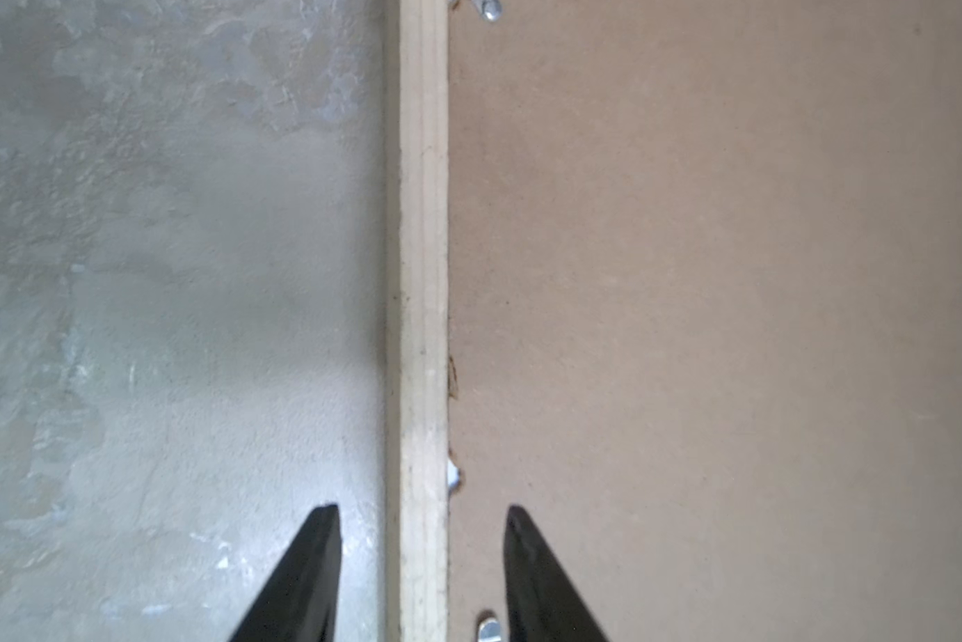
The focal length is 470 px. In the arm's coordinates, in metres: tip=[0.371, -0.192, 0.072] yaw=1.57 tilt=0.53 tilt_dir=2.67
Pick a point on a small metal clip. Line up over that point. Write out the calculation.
Small metal clip: pixel (488, 630)
Where the gripper would land: (370, 438)
Offset right in the image ≈ 0.041 m
Offset up in the image ≈ -0.065 m
Image right, in the arm's axes = (cos(yaw), sin(yaw)) = (cos(1.57), sin(1.57)) = (0.001, 1.000)
Image up, in the arm's axes = (-sin(yaw), cos(yaw)) = (-1.000, 0.001)
Move = offset right × image right + offset up × image up = 0.041 × (0.001, 1.000) + (-0.065) × (-1.000, 0.001) = (0.065, 0.041) m
Target = tip + move = (0.371, -0.192) + (0.065, 0.041) = (0.436, -0.151) m
Length of the move = √(0.065² + 0.041²) = 0.077 m
Lined up already (within 0.02 m)? 0.077 ≥ 0.02, so no
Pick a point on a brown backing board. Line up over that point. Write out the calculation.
Brown backing board: pixel (757, 195)
Where the gripper would land: (370, 438)
Offset right in the image ≈ 0.153 m
Offset up in the image ≈ 0.078 m
Image right, in the arm's axes = (cos(yaw), sin(yaw)) = (cos(1.57), sin(1.57)) = (0.001, 1.000)
Image up, in the arm's axes = (-sin(yaw), cos(yaw)) = (-1.000, 0.001)
Move = offset right × image right + offset up × image up = 0.153 × (0.001, 1.000) + 0.078 × (-1.000, 0.001) = (-0.078, 0.153) m
Target = tip + move = (0.371, -0.192) + (-0.078, 0.153) = (0.293, -0.039) m
Length of the move = √((-0.078)² + 0.153²) = 0.172 m
Lined up already (within 0.02 m)? 0.172 ≥ 0.02, so no
